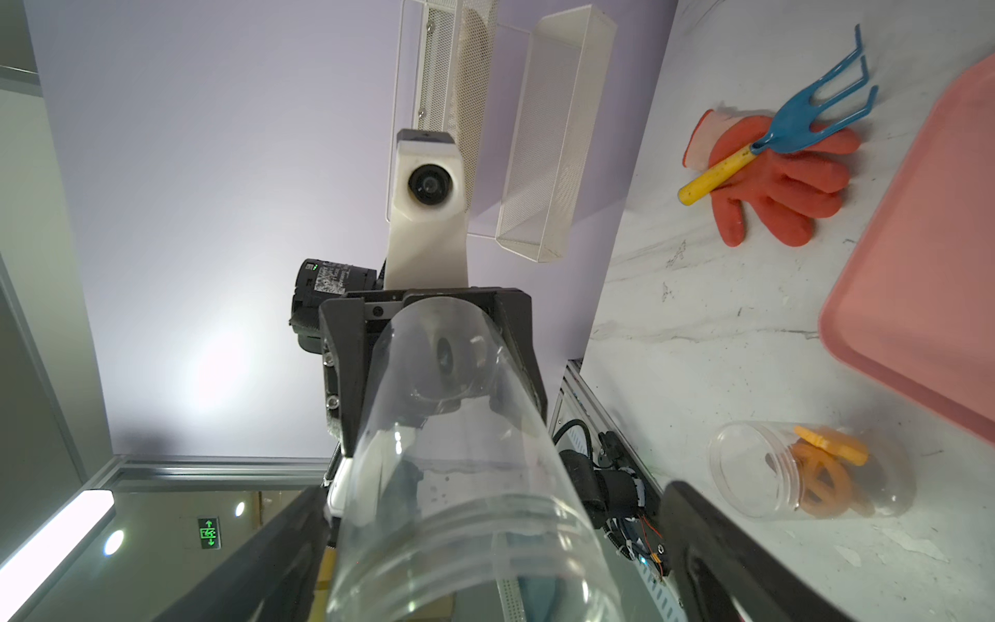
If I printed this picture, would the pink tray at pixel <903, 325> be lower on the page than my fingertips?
No.
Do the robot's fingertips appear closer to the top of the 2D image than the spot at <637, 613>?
Yes.
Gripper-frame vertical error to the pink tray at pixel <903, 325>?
Down by 4.6 cm.
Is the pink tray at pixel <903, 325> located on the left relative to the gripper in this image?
No.
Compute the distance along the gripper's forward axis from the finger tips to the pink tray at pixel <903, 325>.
17.3 cm.
